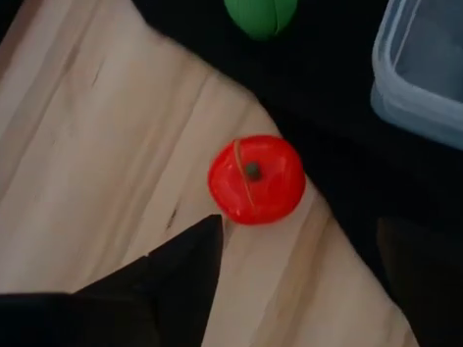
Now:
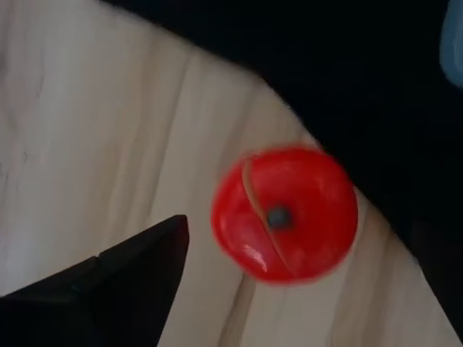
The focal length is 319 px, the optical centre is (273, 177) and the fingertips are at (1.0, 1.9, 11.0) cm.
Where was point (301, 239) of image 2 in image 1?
[265, 191]
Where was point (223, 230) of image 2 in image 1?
[216, 182]
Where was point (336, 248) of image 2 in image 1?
[287, 203]
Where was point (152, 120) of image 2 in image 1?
[173, 115]
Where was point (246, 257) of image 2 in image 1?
[227, 202]
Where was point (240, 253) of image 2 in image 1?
[223, 199]
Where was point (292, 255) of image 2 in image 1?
[258, 201]
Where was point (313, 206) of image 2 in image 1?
[276, 171]
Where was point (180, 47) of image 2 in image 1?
[203, 69]
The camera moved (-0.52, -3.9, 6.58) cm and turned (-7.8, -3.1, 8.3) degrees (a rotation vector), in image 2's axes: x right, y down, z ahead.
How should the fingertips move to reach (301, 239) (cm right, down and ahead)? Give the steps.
In image 1: (265, 191)
Lens distortion: small
Without the rotation = (265, 191) rotated by (7.8, 3.1, -8.3) degrees = (281, 147)
Parallax in y = 147 - 239 = -92 px
Pixels from centre = 147 - 177 = -30 px
Depth = (focal length * move down - pixels from centre * move ahead) / parallax = (319 * (-3.9) - (-30) * 6.58) / (-92) = (-1244.1 - (-197.4)) / (-92) = -1046.7 / (-92) = 11.4 cm
Right of the camera = (x - centre x) * depth / focal length = (301 - 273) * 11.4 / 319 = 1.0 cm
Down from the camera = (y - centre y) * depth / focal length = (239 - 177) * 11.4 / 319 = 2.2 cm
From the fingertips = (right, down, depth) - fingertips = (1.0, 2.2, 11.4) - (1.0, 1.9, 11.0) = (0.0, 0.3, 0.4) cm
Would closing now pinch that exact spot? yes
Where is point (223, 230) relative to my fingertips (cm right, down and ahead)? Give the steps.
In image 1: (216, 182)
Lens distortion: small
Without the rotation = (216, 182) rotated by (7.8, 3.1, -8.3) degrees = (232, 146)
Parallax in y = 146 - 230 = -84 px
Pixels from centre = 146 - 177 = -31 px
Depth = (focal length * move down - pixels from centre * move ahead) / parallax = (319 * (-3.9) - (-31) * 6.58) / (-84) = (-1244.1 - (-203.98)) / (-84) = -1040.12 / (-84) = 12.4 cm
Right of the camera = (x - centre x) * depth / focal length = (223 - 273) * 12.4 / 319 = -1.9 cm
Down from the camera = (y - centre y) * depth / focal length = (230 - 177) * 12.4 / 319 = 2.1 cm
From the fingertips = (right, down, depth) - fingertips = (-1.9, 2.1, 12.4) - (1.0, 1.9, 11.0) = (-2.9, 0.2, 1.4) cm
Would closing now pinch that exact spot? maybe
